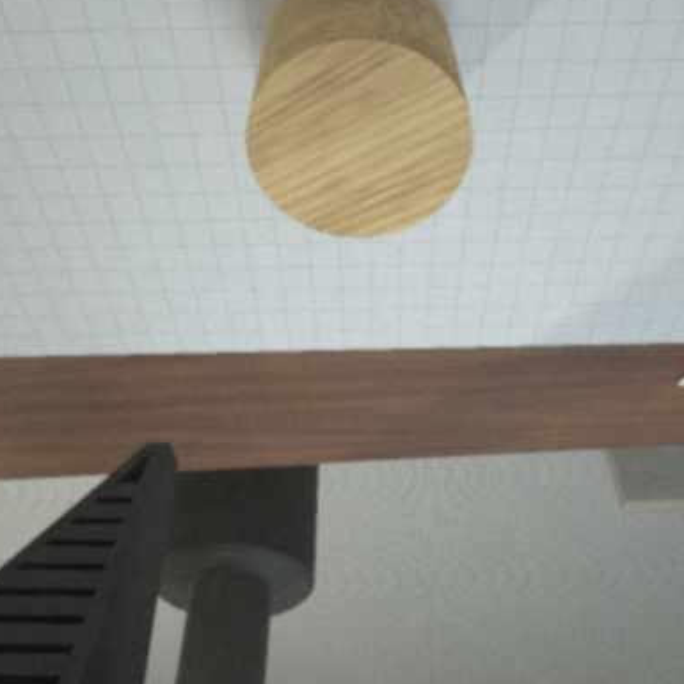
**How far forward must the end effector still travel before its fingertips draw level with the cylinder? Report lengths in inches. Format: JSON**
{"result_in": 2.8}

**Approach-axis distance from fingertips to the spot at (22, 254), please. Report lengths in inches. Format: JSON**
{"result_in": 4.3}

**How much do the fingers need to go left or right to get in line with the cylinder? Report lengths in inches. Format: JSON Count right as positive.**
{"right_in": -0.7}

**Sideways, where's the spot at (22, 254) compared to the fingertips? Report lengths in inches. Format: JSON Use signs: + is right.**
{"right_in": -5.4}

